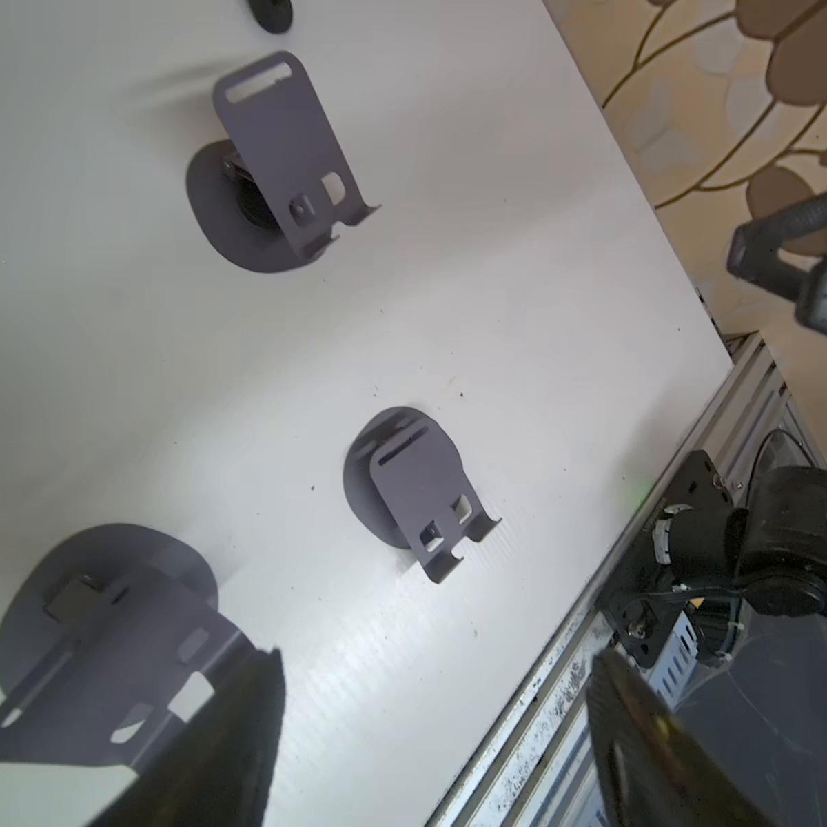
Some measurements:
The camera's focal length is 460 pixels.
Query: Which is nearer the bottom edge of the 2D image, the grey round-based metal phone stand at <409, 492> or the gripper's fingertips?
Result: The gripper's fingertips.
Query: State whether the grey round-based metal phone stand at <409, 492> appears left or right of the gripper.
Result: Left.
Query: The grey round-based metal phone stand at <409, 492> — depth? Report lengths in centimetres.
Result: 28.6 centimeters.
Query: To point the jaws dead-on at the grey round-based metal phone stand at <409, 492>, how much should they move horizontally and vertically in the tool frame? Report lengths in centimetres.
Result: 1.8 centimeters left, 8.2 centimeters down.
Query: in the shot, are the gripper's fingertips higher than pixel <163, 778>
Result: Yes.
